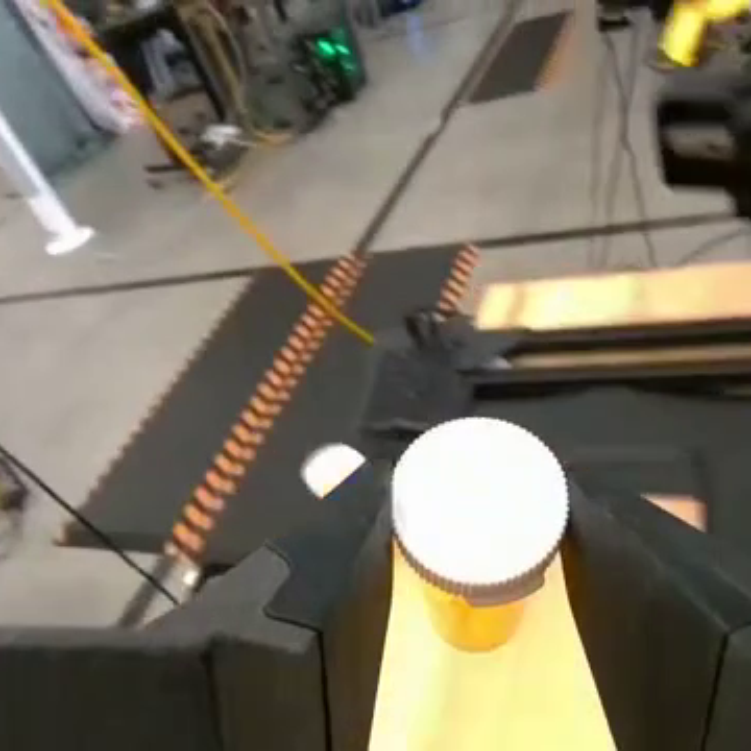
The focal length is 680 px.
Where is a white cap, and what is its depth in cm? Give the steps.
Location: (478, 476)
Opposite edges: (393, 511), (566, 511)
Size in the image = 566 − 393 = 173 px
True size ≈ 2.3 cm
Depth = focal length × true size / size in the image = 680 × 2.3 / 173 = 9.0 cm
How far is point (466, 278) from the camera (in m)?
2.335
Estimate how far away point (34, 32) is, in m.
4.753
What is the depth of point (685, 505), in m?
0.304
